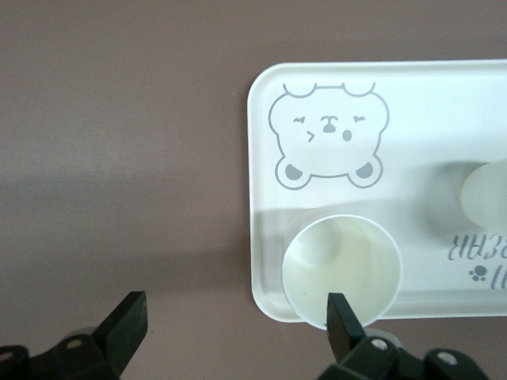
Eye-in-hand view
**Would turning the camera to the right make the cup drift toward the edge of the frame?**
no

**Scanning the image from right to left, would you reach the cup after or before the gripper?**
before

